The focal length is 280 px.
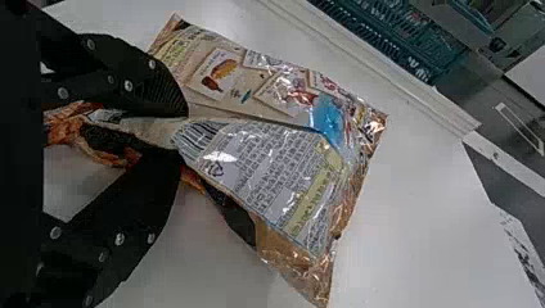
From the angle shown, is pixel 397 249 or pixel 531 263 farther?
pixel 531 263

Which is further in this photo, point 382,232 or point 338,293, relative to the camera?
point 382,232

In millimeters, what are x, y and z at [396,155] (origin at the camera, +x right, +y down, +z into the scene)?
(162, 4, 377)

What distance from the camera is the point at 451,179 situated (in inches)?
16.45

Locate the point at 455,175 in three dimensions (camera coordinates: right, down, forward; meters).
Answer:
(0.279, 0.035, 0.433)

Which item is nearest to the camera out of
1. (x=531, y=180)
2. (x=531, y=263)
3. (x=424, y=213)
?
(x=424, y=213)

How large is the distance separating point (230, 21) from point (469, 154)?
323.3 centimetres

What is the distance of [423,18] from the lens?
46.5cm

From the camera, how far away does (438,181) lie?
15.43 inches

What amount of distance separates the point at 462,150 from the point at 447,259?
30.0cm

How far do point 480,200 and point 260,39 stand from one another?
408 mm

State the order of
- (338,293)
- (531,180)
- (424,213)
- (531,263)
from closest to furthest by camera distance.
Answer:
1. (338,293)
2. (424,213)
3. (531,263)
4. (531,180)

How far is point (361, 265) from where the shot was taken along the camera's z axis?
233 mm

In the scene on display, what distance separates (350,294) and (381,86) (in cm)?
39.6

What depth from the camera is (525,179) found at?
331.1 cm

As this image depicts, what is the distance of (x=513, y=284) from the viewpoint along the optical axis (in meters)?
0.324

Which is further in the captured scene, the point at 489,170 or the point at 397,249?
the point at 489,170

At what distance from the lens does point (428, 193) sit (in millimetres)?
359

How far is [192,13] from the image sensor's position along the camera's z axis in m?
0.359

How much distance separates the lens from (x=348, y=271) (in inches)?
8.75

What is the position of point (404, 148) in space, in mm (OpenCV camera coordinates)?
(184, -7, 402)

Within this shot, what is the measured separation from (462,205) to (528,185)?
391.2 cm

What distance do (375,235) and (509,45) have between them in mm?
8283
